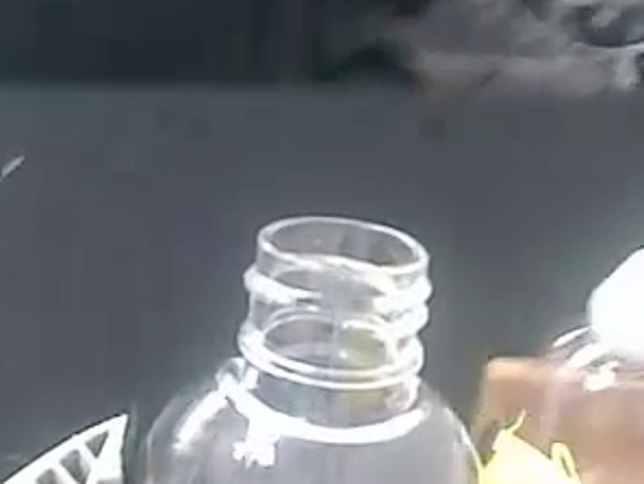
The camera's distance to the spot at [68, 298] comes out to 38.8 centimeters.
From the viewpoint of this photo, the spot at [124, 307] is 38.7 centimeters away.
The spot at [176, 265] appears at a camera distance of 40.3 centimeters.
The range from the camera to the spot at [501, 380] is 30.1 centimeters.
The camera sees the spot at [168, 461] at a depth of 11.0 centimeters.
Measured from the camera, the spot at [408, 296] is 10.4 centimeters away.
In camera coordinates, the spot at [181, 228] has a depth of 41.8 centimeters.
